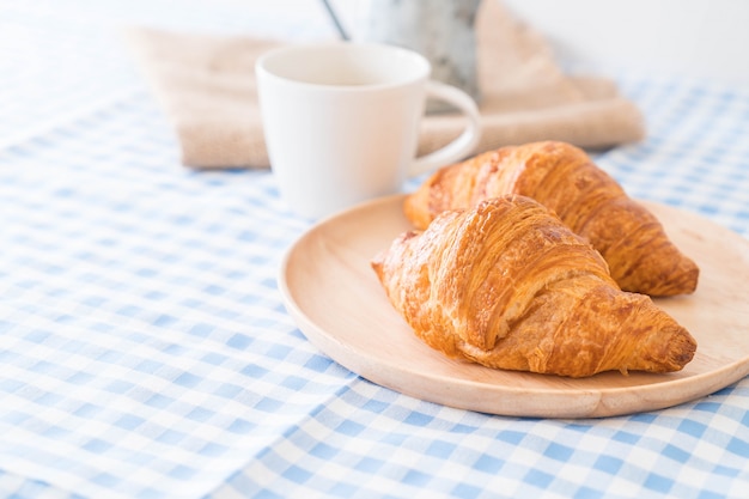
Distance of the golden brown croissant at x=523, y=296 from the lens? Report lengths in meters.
about 0.613m
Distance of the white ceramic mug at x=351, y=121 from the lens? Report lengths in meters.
about 0.746m
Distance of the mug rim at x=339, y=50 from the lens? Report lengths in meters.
about 0.795m
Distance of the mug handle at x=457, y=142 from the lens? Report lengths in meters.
about 0.816m
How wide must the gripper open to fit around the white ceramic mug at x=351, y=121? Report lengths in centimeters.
about 10.7cm
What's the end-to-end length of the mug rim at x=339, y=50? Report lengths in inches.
about 3.6in
